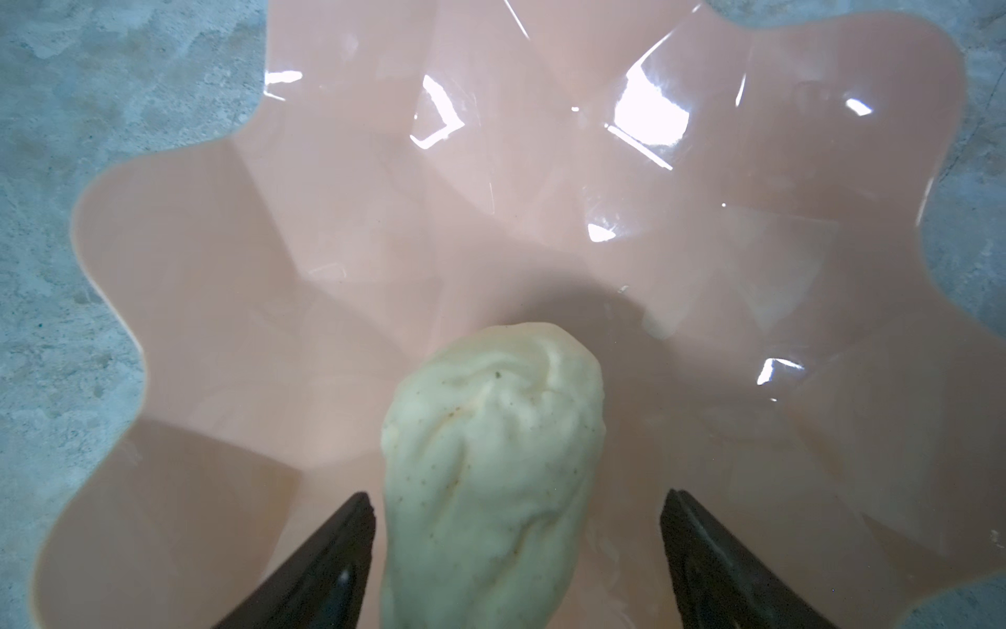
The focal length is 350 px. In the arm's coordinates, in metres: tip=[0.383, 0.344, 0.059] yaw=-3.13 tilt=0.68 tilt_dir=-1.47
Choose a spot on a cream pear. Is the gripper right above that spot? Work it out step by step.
Cream pear: pixel (490, 435)
Where the gripper would land: (513, 511)
Error right in the image ≈ -0.004 m
Error up in the image ≈ 0.020 m
Image right, in the arm's axes = (cos(yaw), sin(yaw)) = (cos(-3.13), sin(-3.13)) = (-1.000, -0.012)
Image up, in the arm's axes = (-sin(yaw), cos(yaw)) = (0.012, -1.000)
Move = error right * image right + error up * image up = -0.004 * (-1.000, -0.012) + 0.020 * (0.012, -1.000) = (0.004, -0.020) m
New position = tip + move = (0.383, 0.344) + (0.004, -0.020) = (0.387, 0.324) m
Distance to move = sqrt(0.004^2 + (-0.020)^2) = 0.02040 m
Lined up (within 0.02 m)? 0.02040 >= 0.02, so no
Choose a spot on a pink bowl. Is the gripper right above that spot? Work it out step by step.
Pink bowl: pixel (381, 190)
Where the gripper would land: (513, 511)
Error right in the image ≈ -0.055 m
Error up in the image ≈ 0.105 m
Image right, in the arm's axes = (cos(yaw), sin(yaw)) = (cos(-3.13), sin(-3.13)) = (-1.000, -0.012)
Image up, in the arm's axes = (-sin(yaw), cos(yaw)) = (0.012, -1.000)
Move = error right * image right + error up * image up = -0.055 * (-1.000, -0.012) + 0.105 * (0.012, -1.000) = (0.056, -0.104) m
New position = tip + move = (0.383, 0.344) + (0.056, -0.104) = (0.439, 0.240) m
Distance to move = sqrt(0.056^2 + (-0.104)^2) = 0.118 m
Lined up (within 0.02 m)? 0.118 >= 0.02, so no
